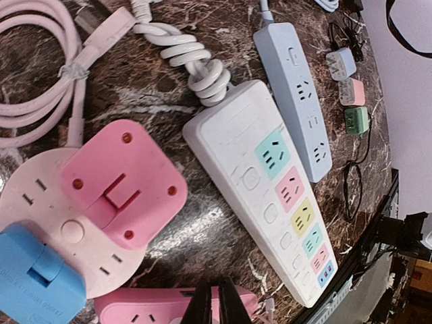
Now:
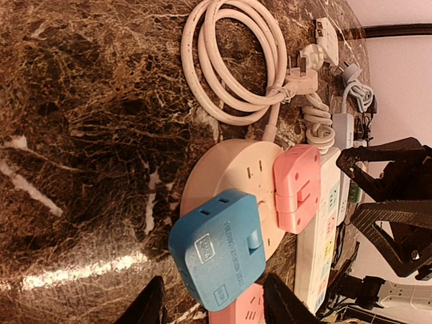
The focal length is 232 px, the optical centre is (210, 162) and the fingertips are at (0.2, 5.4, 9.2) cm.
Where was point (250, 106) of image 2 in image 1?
[35, 113]
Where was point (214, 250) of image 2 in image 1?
out of view
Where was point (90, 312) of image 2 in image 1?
out of view
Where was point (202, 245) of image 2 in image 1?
out of view
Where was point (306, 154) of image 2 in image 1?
[87, 147]
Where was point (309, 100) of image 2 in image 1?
[153, 43]
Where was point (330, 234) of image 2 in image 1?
[297, 200]
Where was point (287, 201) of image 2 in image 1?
[89, 215]
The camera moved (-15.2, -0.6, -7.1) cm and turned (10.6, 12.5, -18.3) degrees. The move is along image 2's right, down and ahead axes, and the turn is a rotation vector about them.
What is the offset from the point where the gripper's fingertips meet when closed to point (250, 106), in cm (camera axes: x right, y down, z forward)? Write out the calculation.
In image 1: (35, 113)
Lens distortion: too large to triangulate
Depth ≈ 16.8 cm
Right of the camera ≈ 3.0 cm
Down from the camera ≈ -4.2 cm
Offset = (right, down, depth) - fingertips = (3.0, -4.2, 16.8) - (0.2, 5.4, 9.2) = (2.8, -9.6, 7.6) cm
Between the fingers? no
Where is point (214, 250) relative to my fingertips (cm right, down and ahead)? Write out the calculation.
In image 1: out of view, so can't triangulate
Depth ≈ 11.0 cm
Right of the camera = (x - centre x) * depth / focal length = (214 - 210) * 11.0 / 232 = 0.2 cm
Down from the camera = (y - centre y) * depth / focal length = (250 - 162) * 11.0 / 232 = 4.2 cm
Offset = (right, down, depth) - fingertips = (0.2, 4.2, 11.0) - (0.2, 5.4, 9.2) = (0.0, -1.2, 1.8) cm
Between the fingers? no
